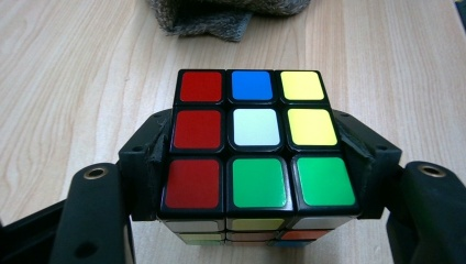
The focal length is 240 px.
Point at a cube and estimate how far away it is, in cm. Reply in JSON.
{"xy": [255, 143], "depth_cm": 8.1}
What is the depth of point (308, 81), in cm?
9.6
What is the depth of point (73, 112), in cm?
16.3
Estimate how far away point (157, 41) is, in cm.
18.9
